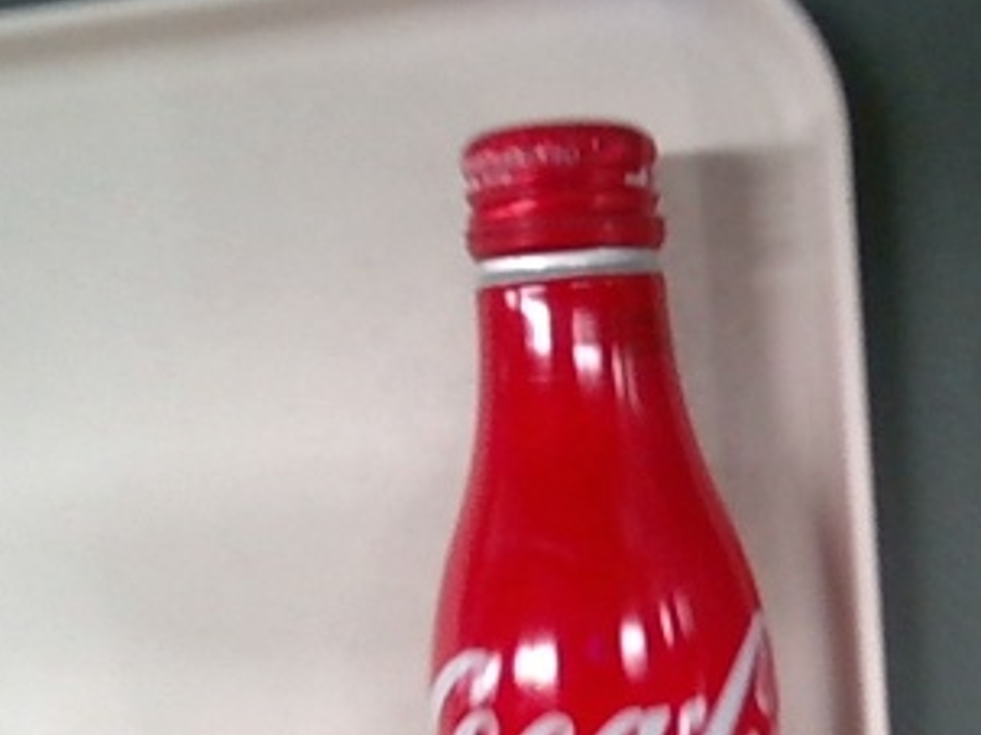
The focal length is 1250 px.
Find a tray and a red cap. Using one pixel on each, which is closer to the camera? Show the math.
Tray: pixel (43, 331), depth ≈ 22.4 cm
Red cap: pixel (545, 186), depth ≈ 17.0 cm
Depths: 17.0 < 22.4
Closer to the camera: red cap
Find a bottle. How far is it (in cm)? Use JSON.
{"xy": [603, 665], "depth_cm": 17.0}
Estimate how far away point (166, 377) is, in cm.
22.2
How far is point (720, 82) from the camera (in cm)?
20.1
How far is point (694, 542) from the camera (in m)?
0.177
